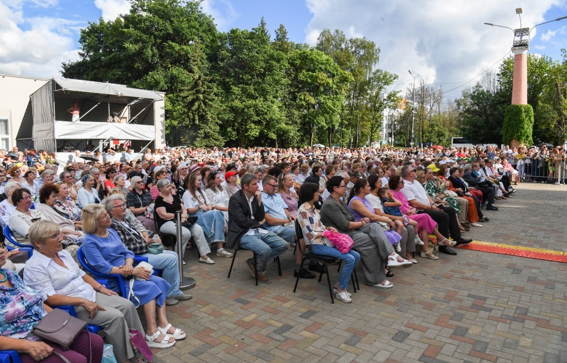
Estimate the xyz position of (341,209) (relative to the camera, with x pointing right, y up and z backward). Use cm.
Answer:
(77, -37, -503)

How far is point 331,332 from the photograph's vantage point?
3.81 meters

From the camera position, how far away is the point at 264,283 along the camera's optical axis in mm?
5223

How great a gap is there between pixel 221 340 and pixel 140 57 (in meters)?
32.2

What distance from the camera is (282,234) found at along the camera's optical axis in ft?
19.0

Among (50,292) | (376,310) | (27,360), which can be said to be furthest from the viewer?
(376,310)

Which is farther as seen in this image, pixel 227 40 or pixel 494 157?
pixel 227 40

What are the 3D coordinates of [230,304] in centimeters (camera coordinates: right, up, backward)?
(-63, -145, -451)

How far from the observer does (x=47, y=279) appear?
303cm

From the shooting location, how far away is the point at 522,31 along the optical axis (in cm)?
2753

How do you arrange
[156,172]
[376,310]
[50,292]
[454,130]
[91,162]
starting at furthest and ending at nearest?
[454,130] > [91,162] > [156,172] > [376,310] > [50,292]

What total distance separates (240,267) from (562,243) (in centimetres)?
613

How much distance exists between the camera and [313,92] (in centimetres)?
4206

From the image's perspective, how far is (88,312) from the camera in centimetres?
305

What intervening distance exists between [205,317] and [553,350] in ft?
11.0

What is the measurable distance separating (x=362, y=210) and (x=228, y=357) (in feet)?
9.08

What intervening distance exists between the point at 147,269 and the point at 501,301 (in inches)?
160

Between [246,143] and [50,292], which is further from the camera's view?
[246,143]

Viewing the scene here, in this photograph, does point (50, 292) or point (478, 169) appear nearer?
point (50, 292)

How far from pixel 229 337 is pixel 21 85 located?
29.0 meters

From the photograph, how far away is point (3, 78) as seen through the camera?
25000 millimetres

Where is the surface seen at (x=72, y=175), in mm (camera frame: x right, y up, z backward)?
(-4010, 116, -7273)

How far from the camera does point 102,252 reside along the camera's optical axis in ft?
11.9
